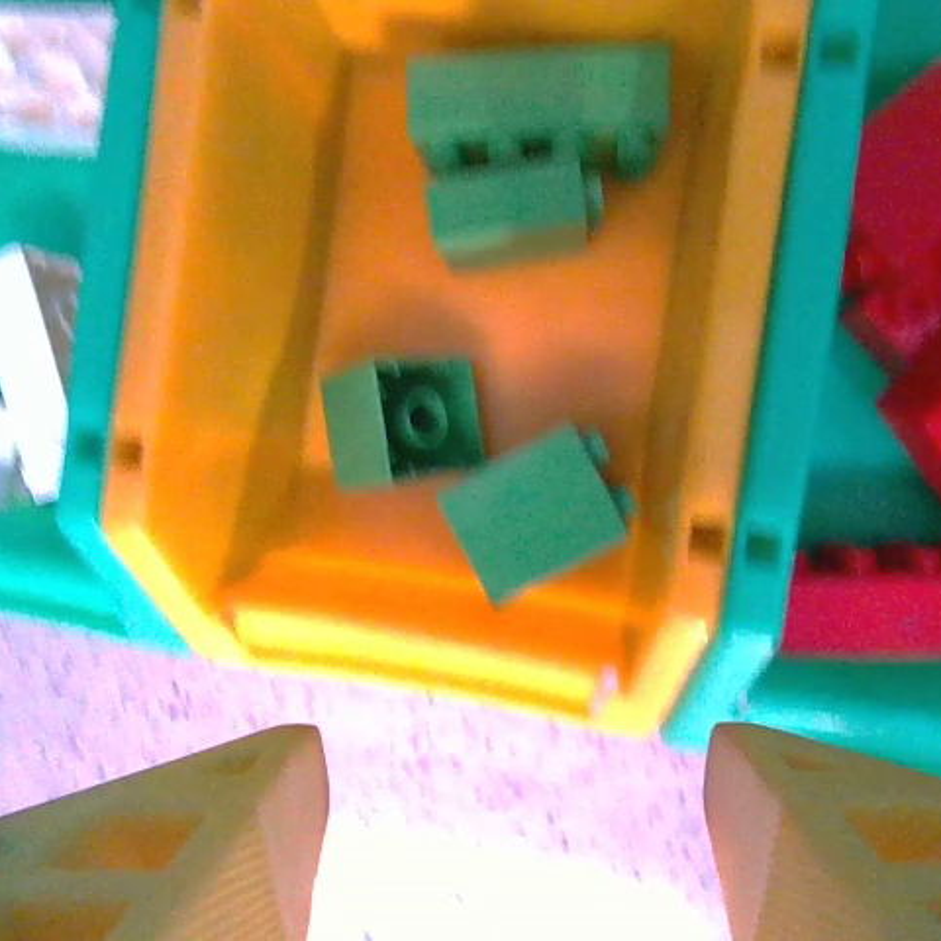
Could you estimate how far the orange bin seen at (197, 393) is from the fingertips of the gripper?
I estimate 11.2 cm.
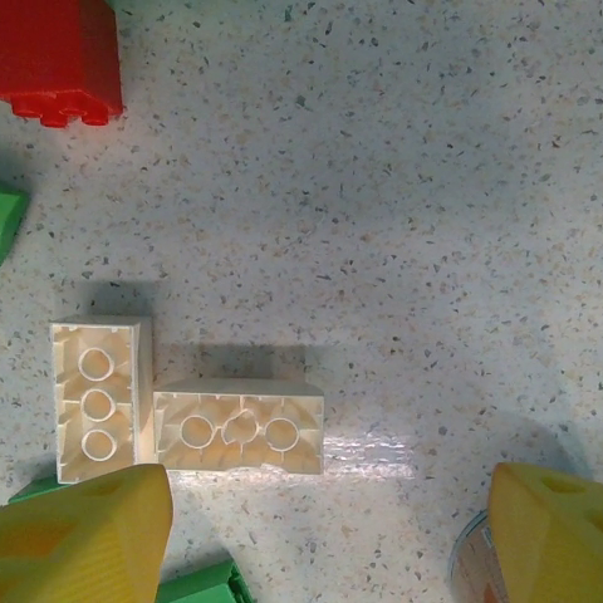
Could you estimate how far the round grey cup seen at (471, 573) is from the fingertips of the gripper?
I estimate 13.5 cm.
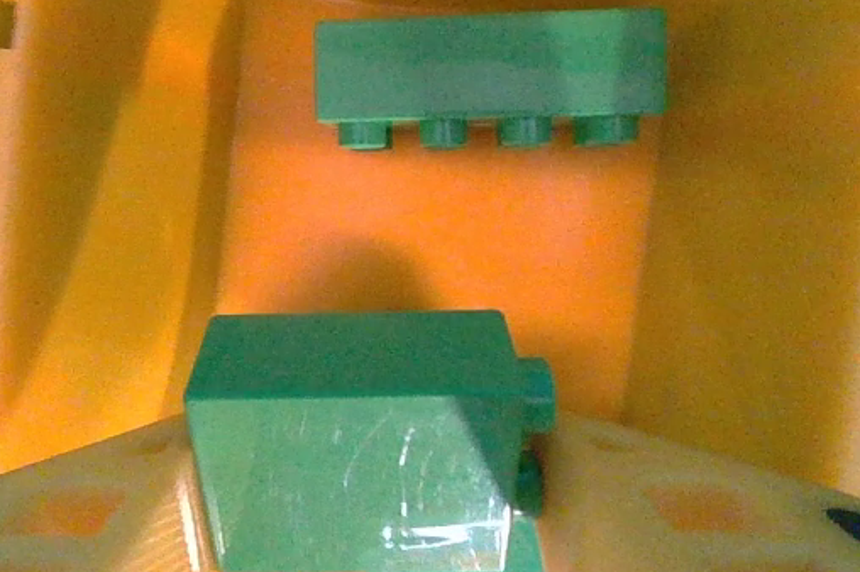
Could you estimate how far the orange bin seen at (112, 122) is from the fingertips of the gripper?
I estimate 6.4 cm.
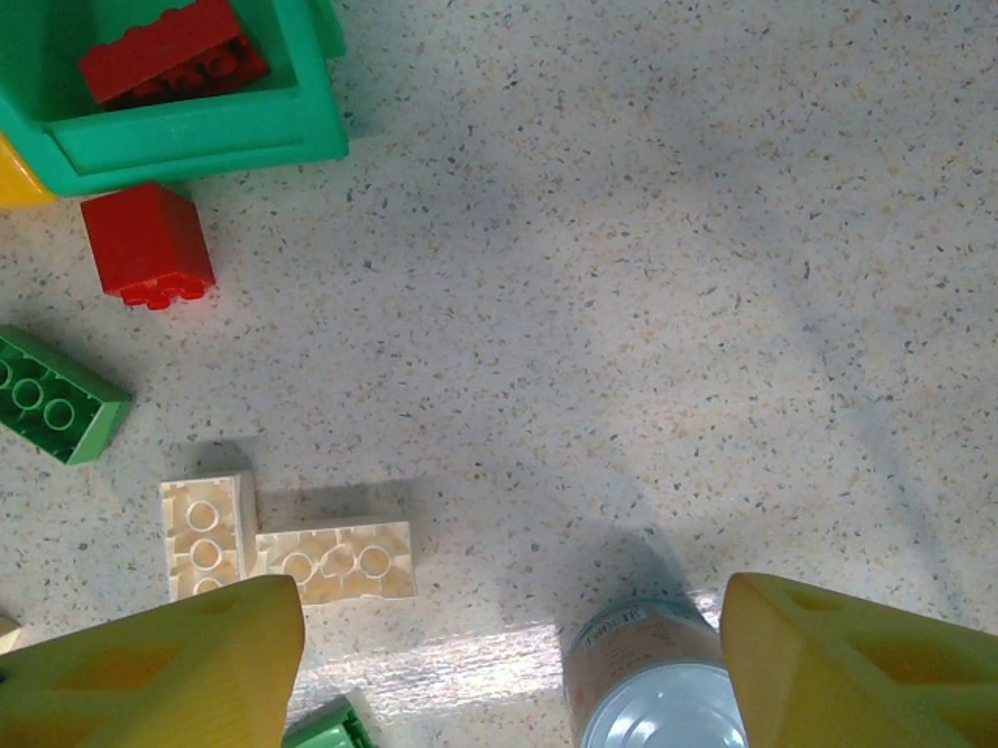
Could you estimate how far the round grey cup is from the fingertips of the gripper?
I estimate 14.5 cm.
